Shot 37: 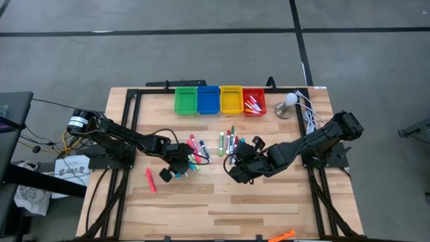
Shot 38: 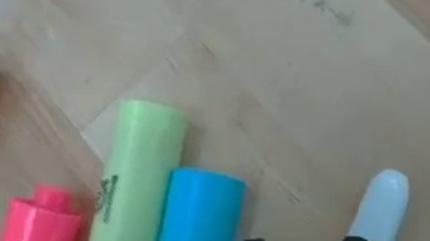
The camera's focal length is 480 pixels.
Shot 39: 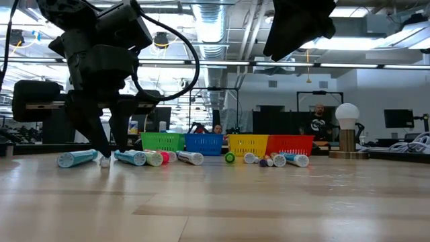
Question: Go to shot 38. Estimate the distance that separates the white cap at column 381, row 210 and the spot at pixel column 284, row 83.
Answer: 4.1 cm

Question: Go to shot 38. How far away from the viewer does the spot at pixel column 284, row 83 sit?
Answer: 12.6 cm

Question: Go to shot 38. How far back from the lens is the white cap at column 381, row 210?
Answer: 10.9 cm

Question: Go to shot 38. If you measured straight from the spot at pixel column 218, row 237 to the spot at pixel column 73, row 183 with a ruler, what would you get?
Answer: 4.8 cm

